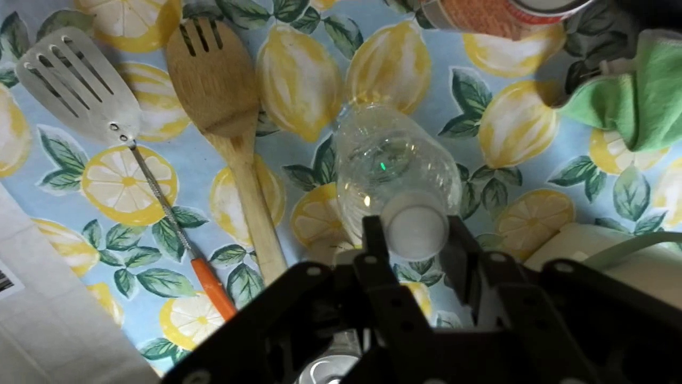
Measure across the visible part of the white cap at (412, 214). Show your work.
Actual size ≈ 2.9 cm
Opposite edges: (407, 190), (423, 259)
Size in the image = √((423 − 407)² + (259 − 190)²) = 71 px
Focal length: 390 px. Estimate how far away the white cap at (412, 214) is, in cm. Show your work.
Depth = focal length × actual size / size in the image = 390 × 2.9 / 71 = 15.9 cm
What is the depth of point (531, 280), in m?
0.122
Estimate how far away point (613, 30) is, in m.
0.325
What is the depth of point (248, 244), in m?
0.375
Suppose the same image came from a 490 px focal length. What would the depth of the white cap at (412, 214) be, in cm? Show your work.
Depth = focal length × actual size / size in the image = 490 × 2.9 / 71 = 20.0 cm
